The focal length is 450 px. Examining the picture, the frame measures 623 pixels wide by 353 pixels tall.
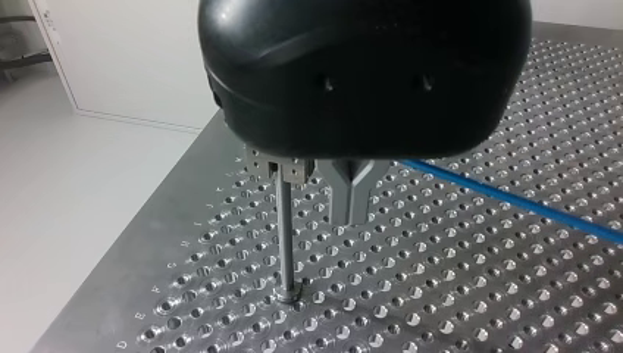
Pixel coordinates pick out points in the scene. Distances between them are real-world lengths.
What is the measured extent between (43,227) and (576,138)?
132.1 centimetres

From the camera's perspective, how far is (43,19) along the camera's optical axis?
4.463 feet

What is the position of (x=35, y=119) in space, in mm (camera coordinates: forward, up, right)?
(1624, 241, -1011)

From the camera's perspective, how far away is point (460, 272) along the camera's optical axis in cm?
30.5

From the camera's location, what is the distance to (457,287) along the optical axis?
297 mm

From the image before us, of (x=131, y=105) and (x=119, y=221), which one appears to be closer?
(x=119, y=221)

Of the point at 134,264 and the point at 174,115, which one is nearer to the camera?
the point at 134,264

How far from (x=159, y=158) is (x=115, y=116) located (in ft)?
0.89

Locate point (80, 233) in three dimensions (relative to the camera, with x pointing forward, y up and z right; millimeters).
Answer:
(1245, -129, -652)

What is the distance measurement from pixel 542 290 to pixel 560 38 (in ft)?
1.42

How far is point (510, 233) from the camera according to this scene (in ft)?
1.09

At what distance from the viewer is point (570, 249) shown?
0.32 meters

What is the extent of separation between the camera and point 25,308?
107.9cm

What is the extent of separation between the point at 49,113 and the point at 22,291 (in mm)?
794

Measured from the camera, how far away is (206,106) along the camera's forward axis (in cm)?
149.3

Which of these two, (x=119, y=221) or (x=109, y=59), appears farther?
(x=109, y=59)

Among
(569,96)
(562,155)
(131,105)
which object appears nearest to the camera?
(562,155)

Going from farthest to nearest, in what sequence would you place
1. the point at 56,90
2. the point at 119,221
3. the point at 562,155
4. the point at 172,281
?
the point at 56,90, the point at 119,221, the point at 562,155, the point at 172,281

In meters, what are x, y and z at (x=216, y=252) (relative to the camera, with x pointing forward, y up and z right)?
(0.318, -0.047, -0.070)

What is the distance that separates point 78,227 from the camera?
1.26 metres

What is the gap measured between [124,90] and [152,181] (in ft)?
1.15

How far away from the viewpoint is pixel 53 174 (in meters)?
1.41

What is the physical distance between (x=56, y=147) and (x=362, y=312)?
153.6 cm
